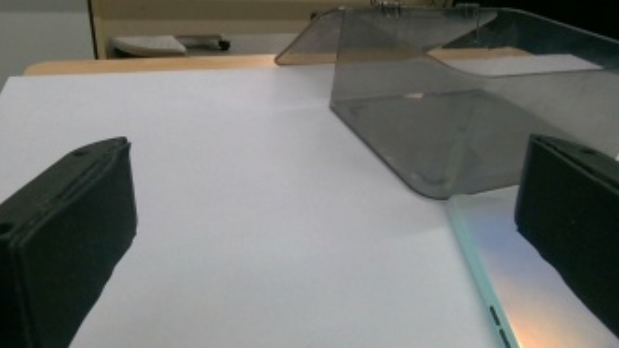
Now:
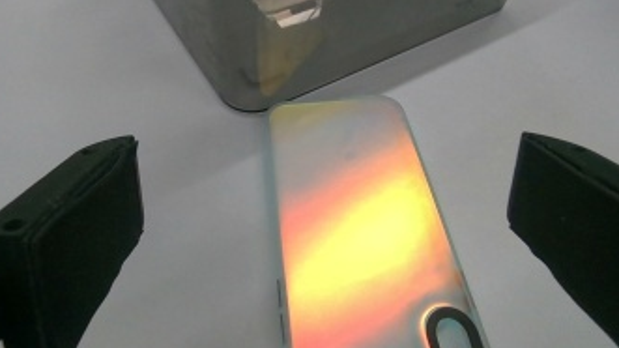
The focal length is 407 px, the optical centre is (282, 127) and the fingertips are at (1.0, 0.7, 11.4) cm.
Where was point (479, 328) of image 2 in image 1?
out of view
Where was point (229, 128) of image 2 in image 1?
[419, 207]
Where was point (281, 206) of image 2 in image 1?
[481, 259]
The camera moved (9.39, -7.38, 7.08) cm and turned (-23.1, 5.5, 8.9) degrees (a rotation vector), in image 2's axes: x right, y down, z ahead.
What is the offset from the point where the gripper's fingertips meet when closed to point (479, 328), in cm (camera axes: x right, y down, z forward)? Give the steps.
Match in image 1: out of view, so can't triangulate
Estimated depth ≈ 15.2 cm
Right of the camera = (x - centre x) * depth / focal length = (479 - 282) * 15.2 / 407 = 7.4 cm
Down from the camera = (y - centre y) * depth / focal length = (328 - 127) * 15.2 / 407 = 7.5 cm
From the fingertips = (right, down, depth) - fingertips = (7.4, 7.5, 15.2) - (1.0, 0.7, 11.4) = (6.4, 6.8, 3.8) cm
Would the fingertips close on that exact spot? no
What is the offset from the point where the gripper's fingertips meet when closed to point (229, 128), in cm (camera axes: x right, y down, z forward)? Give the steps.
Match in image 1: (419, 207)
Lens distortion: small
Without the rotation = (419, 207) rotated by (23.1, -5.5, -8.9) degrees = (376, 22)
Parallax in x = 376 - 229 = 147 px
Pixels from centre = 376 - 282 = 94 px
Depth = (focal length * move right - pixels from centre * move ahead) / parallax = (407 * 9.39 - 94 * 7.08) / 147 = (3821.73 - 665.52) / 147 = 3156.21 / 147 = 21.5 cm
Right of the camera = (x - centre x) * depth / focal length = (229 - 282) * 21.5 / 407 = -2.8 cm
Down from the camera = (y - centre y) * depth / focal length = (128 - 127) * 21.5 / 407 = 0.1 cm
From the fingertips = (right, down, depth) - fingertips = (-2.8, 0.1, 21.5) - (1.0, 0.7, 11.4) = (-3.8, -0.6, 10.1) cm
Would the fingertips close on that exact spot? no
